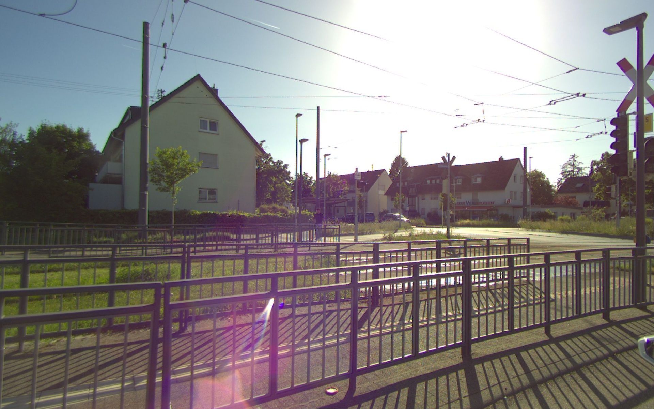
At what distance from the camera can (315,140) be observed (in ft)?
101

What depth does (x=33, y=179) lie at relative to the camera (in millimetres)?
16556

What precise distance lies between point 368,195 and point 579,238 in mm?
61114

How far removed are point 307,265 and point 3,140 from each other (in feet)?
65.6

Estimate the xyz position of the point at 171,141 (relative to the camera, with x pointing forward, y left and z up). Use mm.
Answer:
(25827, 12177, 4812)

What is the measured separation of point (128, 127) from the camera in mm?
24141

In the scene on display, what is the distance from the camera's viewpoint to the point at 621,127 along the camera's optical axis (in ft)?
24.9

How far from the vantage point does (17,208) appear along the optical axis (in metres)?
17.1

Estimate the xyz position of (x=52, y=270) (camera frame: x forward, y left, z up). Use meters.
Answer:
(7.80, 6.43, -1.41)

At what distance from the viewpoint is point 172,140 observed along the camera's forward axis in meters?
25.9

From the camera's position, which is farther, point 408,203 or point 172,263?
point 408,203

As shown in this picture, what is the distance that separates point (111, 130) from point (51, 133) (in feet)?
50.8

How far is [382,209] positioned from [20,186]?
198ft

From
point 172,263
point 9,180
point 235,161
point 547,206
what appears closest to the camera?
point 172,263

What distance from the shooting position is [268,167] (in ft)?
163

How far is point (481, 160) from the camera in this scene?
61.6 m

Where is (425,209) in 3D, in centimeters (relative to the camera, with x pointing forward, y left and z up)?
(6595, -1893, -49)

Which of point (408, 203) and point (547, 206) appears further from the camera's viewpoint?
point (408, 203)

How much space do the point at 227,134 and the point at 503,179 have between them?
4523 cm

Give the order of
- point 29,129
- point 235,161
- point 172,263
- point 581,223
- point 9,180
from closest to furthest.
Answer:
point 172,263, point 9,180, point 581,223, point 235,161, point 29,129

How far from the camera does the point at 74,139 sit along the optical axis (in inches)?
1323

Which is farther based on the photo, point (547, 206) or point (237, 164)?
point (547, 206)

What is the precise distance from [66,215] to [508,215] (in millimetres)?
57415
